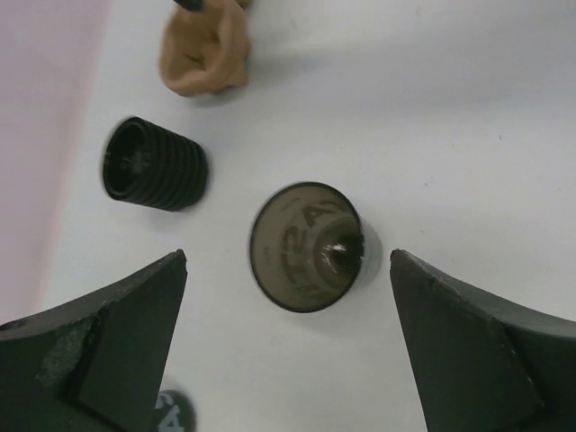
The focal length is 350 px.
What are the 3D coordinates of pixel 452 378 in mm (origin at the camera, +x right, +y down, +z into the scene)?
(43, 43, 94)

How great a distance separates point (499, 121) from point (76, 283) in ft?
1.893

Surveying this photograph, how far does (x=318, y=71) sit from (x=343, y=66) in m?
0.028

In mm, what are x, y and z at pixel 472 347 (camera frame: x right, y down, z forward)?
(43, 31, 84)

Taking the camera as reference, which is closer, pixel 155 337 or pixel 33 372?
pixel 33 372

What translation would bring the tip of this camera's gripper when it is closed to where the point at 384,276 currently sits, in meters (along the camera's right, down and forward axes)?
(0.081, 0.032, 0.149)

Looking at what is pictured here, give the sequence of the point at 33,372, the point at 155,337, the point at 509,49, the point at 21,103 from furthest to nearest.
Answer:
the point at 21,103, the point at 509,49, the point at 155,337, the point at 33,372

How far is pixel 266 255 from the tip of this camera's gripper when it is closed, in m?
0.121

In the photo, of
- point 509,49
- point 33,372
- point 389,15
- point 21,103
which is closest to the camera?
point 33,372

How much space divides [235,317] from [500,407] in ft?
1.051

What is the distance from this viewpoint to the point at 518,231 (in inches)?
10.05

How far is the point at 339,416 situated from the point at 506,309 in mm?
259

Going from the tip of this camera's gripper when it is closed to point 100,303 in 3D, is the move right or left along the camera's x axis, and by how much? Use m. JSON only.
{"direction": "left", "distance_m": 0.048}

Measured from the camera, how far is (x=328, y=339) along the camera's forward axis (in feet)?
1.034

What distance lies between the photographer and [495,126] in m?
0.274

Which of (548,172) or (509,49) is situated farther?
(509,49)

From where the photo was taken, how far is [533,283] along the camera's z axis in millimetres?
246

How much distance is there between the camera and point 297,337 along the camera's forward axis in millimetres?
331

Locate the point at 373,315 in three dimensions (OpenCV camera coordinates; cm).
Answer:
(7.0, 8.2, 29.8)

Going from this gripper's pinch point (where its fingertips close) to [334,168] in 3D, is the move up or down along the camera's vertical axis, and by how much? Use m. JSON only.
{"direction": "up", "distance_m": 0.066}

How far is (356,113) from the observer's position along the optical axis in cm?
33.6

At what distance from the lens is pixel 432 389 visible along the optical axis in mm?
108

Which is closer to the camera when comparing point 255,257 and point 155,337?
point 155,337

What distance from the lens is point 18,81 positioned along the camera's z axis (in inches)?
20.80

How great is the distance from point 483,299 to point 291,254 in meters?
0.210

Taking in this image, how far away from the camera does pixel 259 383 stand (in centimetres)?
34.3

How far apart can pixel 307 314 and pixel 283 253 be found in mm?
78
